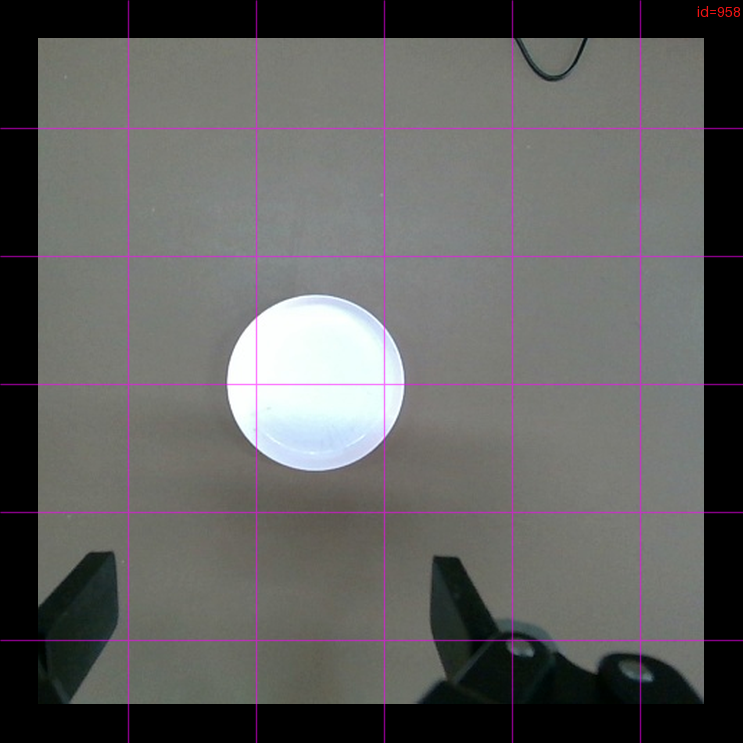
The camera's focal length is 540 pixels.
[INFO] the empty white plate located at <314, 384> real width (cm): 18.6
